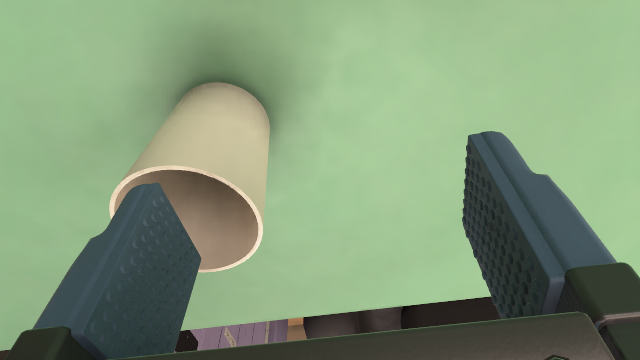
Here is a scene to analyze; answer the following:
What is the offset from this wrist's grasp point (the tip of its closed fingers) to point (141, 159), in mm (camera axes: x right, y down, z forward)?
(-77, -17, 40)

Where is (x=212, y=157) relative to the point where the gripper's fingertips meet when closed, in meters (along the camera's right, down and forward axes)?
(-0.045, -0.018, 0.038)

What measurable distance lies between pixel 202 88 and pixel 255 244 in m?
0.098

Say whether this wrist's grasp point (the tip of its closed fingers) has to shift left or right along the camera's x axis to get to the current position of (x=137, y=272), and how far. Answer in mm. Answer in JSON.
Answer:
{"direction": "left", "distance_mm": 49}

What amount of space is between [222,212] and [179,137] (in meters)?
0.064

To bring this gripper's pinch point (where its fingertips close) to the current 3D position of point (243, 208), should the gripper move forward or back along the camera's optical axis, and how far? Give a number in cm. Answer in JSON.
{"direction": "forward", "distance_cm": 9.3}

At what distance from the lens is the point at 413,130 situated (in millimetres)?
254

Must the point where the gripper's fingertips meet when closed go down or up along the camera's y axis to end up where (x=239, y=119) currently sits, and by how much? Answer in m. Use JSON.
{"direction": "up", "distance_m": 0.039}

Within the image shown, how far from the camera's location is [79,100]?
0.239 metres

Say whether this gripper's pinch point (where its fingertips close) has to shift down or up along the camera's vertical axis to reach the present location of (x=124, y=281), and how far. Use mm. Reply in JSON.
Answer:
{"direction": "down", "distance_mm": 18}

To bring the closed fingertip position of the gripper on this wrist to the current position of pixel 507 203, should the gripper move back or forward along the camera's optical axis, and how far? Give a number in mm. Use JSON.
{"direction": "back", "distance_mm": 40}

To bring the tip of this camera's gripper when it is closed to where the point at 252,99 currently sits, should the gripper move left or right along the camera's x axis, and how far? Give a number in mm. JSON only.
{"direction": "left", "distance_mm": 39}

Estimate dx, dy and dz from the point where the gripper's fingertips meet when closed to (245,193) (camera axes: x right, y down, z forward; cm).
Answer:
(-3.1, -0.2, 3.7)

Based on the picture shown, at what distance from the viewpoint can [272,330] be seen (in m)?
1.059

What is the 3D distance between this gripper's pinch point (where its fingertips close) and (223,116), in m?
0.092

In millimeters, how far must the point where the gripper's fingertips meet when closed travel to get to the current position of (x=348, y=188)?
155

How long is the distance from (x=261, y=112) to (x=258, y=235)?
8.2 cm

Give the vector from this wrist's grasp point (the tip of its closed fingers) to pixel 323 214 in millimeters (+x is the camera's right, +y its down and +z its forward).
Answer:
(3, 18, 169)

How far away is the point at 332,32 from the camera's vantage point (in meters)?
0.215

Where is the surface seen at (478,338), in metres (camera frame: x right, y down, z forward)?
(0.024, 0.024, 0.061)
